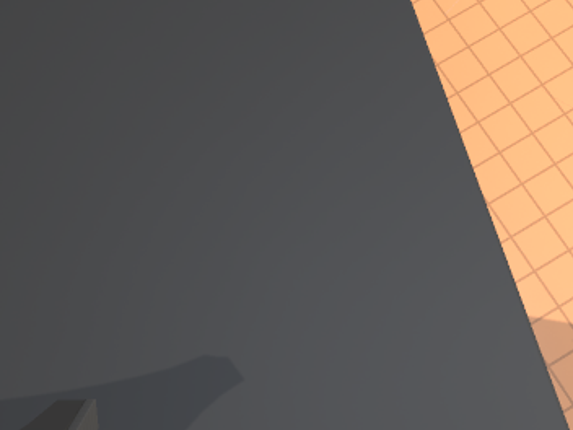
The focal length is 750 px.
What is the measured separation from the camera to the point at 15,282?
0.594 feet

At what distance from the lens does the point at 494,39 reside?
0.797 ft

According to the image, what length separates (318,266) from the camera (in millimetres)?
168

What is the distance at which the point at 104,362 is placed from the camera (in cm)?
17.2

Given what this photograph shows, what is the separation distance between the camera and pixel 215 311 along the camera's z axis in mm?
170

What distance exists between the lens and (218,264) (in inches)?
6.81

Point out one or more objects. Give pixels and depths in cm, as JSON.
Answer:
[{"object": "box", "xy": [188, 248], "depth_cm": 17.5}]
